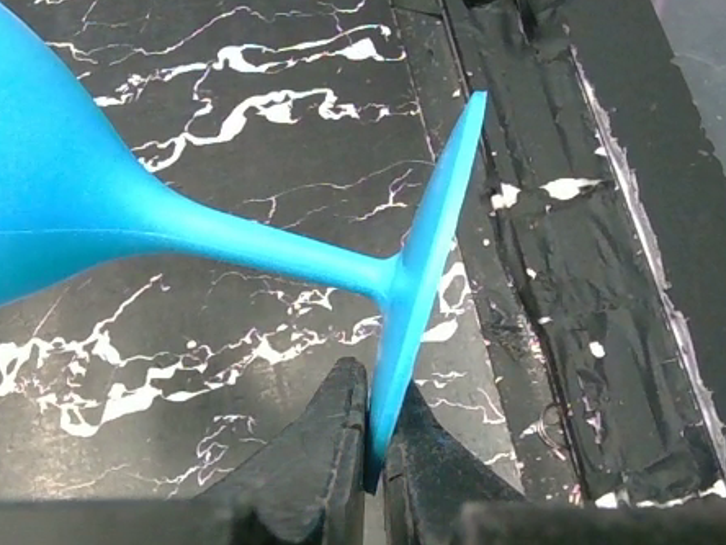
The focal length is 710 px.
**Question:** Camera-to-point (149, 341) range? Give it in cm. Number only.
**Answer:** 36.7

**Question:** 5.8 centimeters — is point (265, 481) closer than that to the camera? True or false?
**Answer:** false

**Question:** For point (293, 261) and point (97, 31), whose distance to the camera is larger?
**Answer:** point (97, 31)

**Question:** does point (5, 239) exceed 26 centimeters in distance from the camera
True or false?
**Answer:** false

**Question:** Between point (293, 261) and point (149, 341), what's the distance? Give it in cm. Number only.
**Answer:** 25.8

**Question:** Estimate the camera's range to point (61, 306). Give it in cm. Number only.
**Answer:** 37.8

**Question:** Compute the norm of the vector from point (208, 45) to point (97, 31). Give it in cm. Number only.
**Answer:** 7.3

